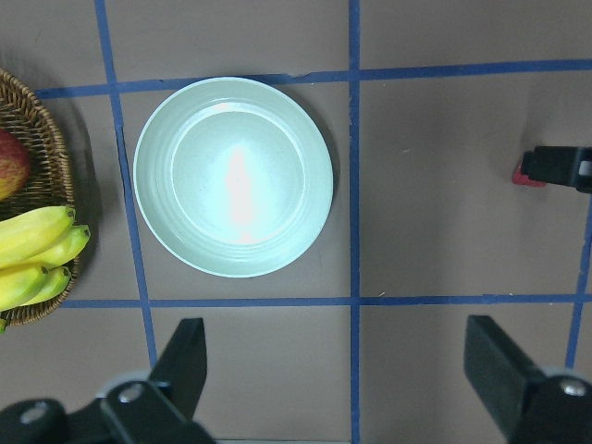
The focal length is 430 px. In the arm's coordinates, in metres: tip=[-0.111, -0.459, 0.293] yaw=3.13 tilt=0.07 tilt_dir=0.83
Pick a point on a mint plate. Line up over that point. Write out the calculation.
Mint plate: pixel (148, 185)
Where the gripper would land: (334, 189)
Offset right in the picture ≈ -0.186 m
Offset up in the picture ≈ 0.005 m
Picture right, in the arm's axes = (cos(yaw), sin(yaw)) = (cos(3.13), sin(3.13)) = (-1.000, 0.012)
Picture up, in the arm's axes = (-sin(yaw), cos(yaw)) = (-0.012, -1.000)
Move = offset right × picture right + offset up × picture up = -0.186 × (-1.000, 0.012) + 0.005 × (-0.012, -1.000) = (0.186, -0.007) m
New position = tip + move = (-0.111, -0.459) + (0.186, -0.007) = (0.075, -0.466) m
Length of the move = √(0.186² + (-0.007)²) = 0.186 m
Lined up before moving (within 0.02 m)? 0.186 ≥ 0.02, so no
